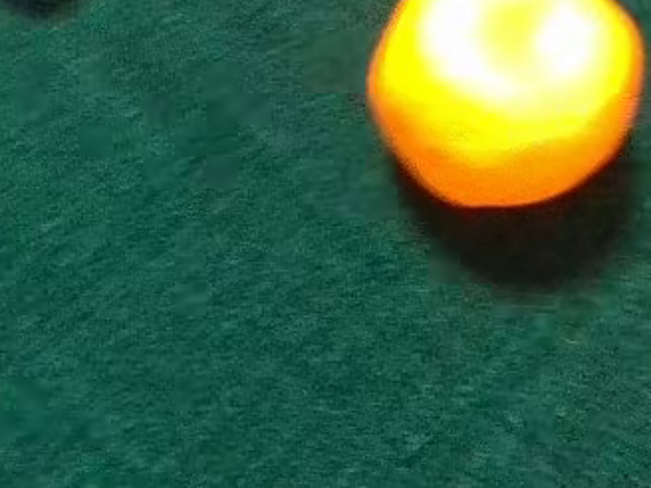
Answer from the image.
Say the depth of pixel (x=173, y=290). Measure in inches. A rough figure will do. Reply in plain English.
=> I'd say 14 inches.
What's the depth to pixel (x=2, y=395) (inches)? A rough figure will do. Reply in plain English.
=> 14 inches, roughly.
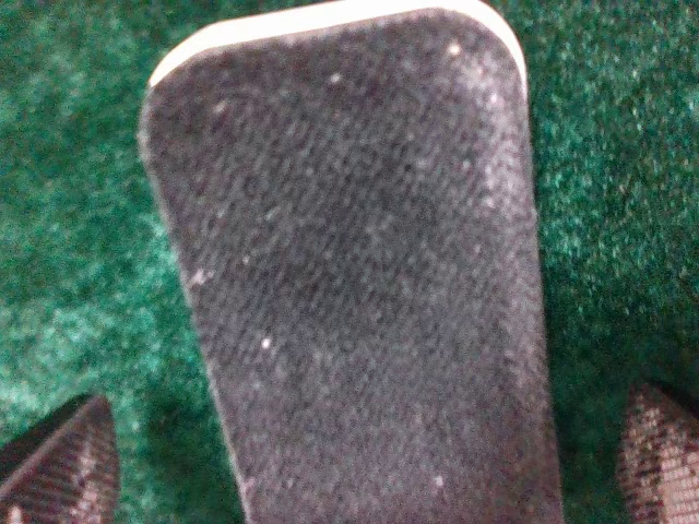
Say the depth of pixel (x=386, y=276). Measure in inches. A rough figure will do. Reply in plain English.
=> I'd say 4 inches.
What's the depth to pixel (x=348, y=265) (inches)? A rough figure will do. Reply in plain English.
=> 4 inches, roughly.
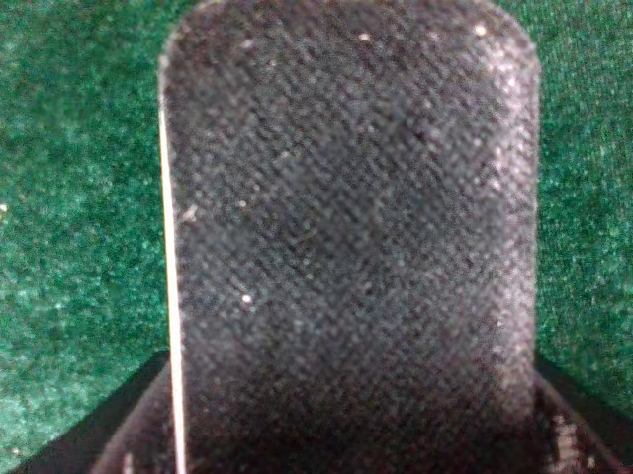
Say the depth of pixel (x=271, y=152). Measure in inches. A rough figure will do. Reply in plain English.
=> I'd say 3 inches.
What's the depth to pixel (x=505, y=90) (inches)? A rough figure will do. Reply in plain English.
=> 3 inches, roughly.
